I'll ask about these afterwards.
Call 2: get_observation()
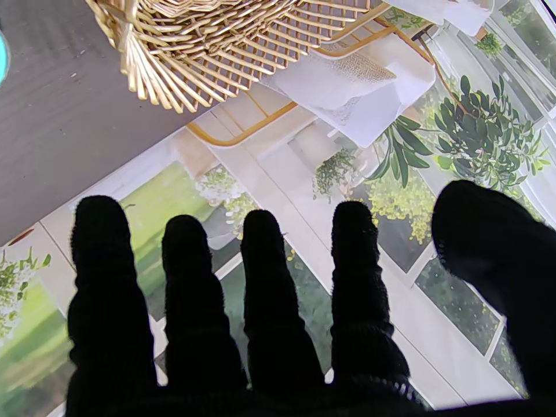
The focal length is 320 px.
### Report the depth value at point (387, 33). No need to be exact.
About 63 centimetres.

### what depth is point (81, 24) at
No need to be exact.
About 20 centimetres.

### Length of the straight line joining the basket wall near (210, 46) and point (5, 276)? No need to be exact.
About 42 centimetres.

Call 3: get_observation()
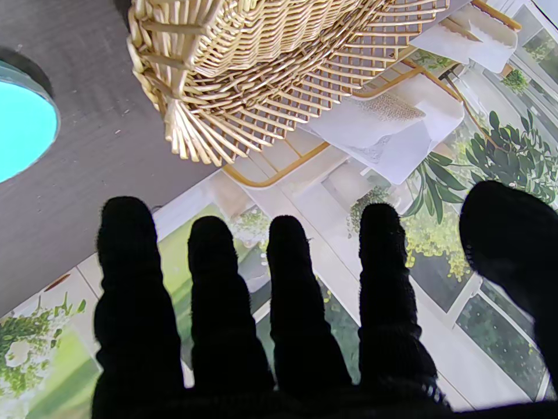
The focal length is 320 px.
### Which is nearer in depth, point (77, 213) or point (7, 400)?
Point (77, 213).

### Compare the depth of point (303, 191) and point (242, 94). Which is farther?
Point (303, 191).

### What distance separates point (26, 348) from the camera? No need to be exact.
About 43 centimetres.

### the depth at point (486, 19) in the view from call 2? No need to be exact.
About 77 centimetres.

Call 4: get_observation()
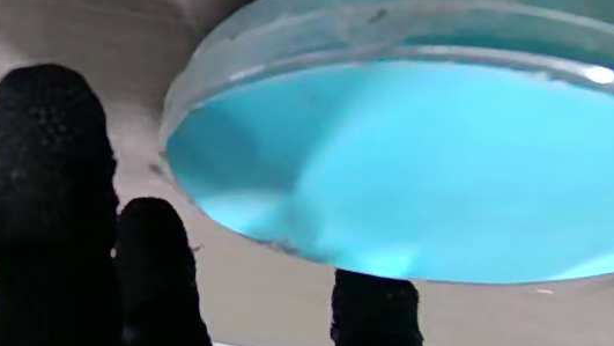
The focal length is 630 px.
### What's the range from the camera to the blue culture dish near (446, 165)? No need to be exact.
About 10 centimetres.

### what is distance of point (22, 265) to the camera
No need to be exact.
About 8 centimetres.

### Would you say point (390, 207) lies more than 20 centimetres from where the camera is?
Nope.

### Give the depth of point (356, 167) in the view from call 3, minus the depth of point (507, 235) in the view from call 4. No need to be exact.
43 centimetres.

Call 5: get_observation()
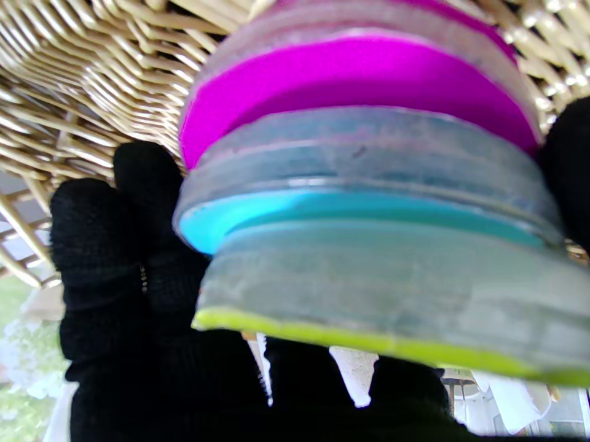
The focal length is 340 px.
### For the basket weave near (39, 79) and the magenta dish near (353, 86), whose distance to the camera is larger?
The basket weave.

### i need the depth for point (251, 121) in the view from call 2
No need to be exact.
About 52 centimetres.

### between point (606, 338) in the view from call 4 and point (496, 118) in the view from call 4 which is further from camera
Point (606, 338) in the view from call 4.

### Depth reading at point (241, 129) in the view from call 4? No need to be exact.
About 10 centimetres.

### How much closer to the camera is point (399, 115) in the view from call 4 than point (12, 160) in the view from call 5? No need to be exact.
2 centimetres.

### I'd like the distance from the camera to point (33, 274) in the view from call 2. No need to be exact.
About 42 centimetres.

